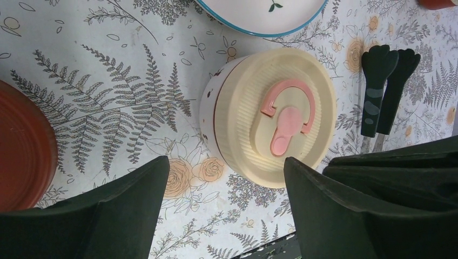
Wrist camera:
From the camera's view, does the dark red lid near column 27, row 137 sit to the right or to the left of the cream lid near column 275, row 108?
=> left
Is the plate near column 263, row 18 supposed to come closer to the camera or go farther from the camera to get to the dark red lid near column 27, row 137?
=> closer
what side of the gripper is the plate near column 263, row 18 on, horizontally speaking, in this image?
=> right
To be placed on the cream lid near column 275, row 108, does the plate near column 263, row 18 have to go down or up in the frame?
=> down
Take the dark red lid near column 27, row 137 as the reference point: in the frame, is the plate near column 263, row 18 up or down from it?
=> up
